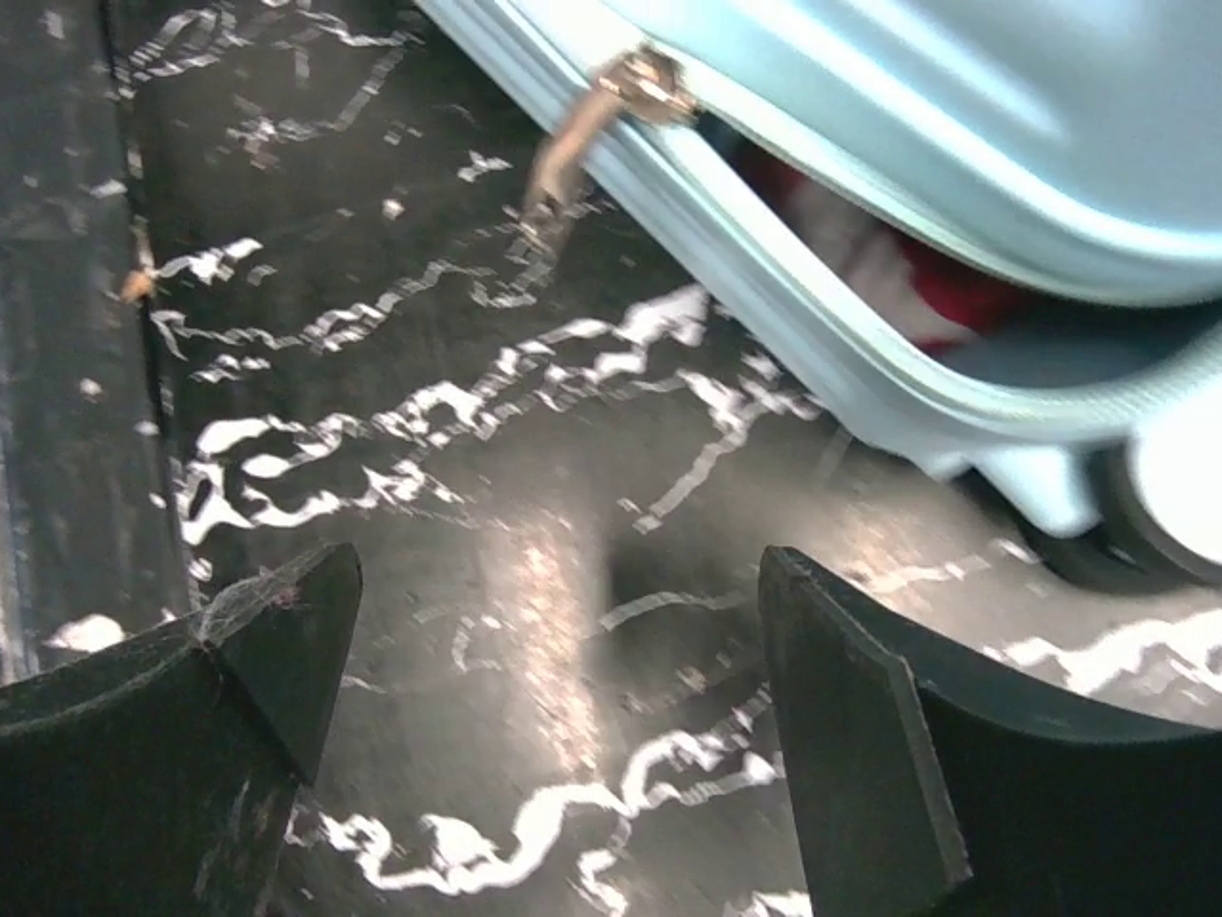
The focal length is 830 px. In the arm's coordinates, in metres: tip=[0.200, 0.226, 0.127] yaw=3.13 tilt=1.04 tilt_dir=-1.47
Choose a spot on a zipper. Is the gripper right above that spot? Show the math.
Zipper: at (636, 86)
Where the gripper would land: (632, 577)
Gap right in the image ≈ 0.019 m
Gap up in the image ≈ 0.080 m
Image right, in the arm's axes = (cos(yaw), sin(yaw)) = (cos(3.13), sin(3.13)) = (-1.000, 0.012)
Image up, in the arm's axes = (-sin(yaw), cos(yaw)) = (-0.012, -1.000)
Move = gap right × image right + gap up × image up = 0.019 × (-1.000, 0.012) + 0.080 × (-0.012, -1.000) = (-0.020, -0.080) m
Target = tip + move = (0.200, 0.226) + (-0.020, -0.080) = (0.180, 0.146) m
Distance to move = √((-0.020)² + (-0.080)²) = 0.082 m
Lined up (within 0.02 m)? 0.082 ≥ 0.02, so no
